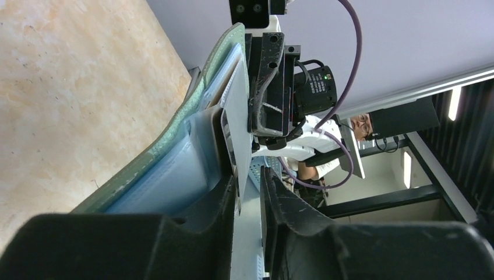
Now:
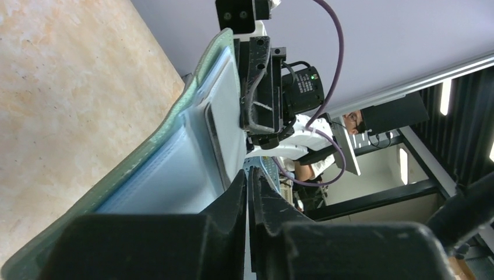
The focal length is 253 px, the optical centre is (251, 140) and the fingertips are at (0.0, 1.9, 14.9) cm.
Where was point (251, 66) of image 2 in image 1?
[263, 64]
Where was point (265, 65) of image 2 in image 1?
[278, 63]
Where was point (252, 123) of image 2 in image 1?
[260, 127]
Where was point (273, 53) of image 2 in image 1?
[286, 51]
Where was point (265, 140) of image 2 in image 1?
[273, 140]
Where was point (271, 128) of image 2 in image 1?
[279, 132]
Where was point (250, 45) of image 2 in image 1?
[262, 41]
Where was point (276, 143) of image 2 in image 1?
[283, 144]
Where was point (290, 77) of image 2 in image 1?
[303, 77]
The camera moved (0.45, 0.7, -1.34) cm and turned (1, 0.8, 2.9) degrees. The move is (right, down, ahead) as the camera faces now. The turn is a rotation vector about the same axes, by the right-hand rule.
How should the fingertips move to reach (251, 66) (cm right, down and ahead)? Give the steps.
Match in image 1: (263, 64)
Lens distortion: small
Corrected for the turn = (263, 64) rotated by (-1, -0.8, -2.9) degrees = (256, 68)
Shift in x = 256 - 251 = 5 px, too small to triangulate
Depth ≈ 23.9 cm
Right of the camera = (x - centre x) · depth / focal length = (251 - 251) · 23.9 / 253 = 0.0 cm
Down from the camera = (y - centre y) · depth / focal length = (66 - 140) · 23.9 / 253 = -7.0 cm
Offset = (right, down, depth) - fingertips = (0.0, -7.0, 23.9) - (0.0, 1.9, 14.9) = (0.0, -8.9, 9.0) cm
Between the fingers? no
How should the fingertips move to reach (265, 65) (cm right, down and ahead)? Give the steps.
Match in image 1: (278, 63)
Lens distortion: small
Corrected for the turn = (278, 63) rotated by (-1, -0.8, -2.9) degrees = (271, 67)
Shift in x = 271 - 265 = 6 px, too small to triangulate
Depth ≈ 24.2 cm
Right of the camera = (x - centre x) · depth / focal length = (265 - 251) · 24.2 / 253 = 1.3 cm
Down from the camera = (y - centre y) · depth / focal length = (65 - 140) · 24.2 / 253 = -7.2 cm
Offset = (right, down, depth) - fingertips = (1.3, -7.2, 24.2) - (0.0, 1.9, 14.9) = (1.3, -9.1, 9.3) cm
Between the fingers? no
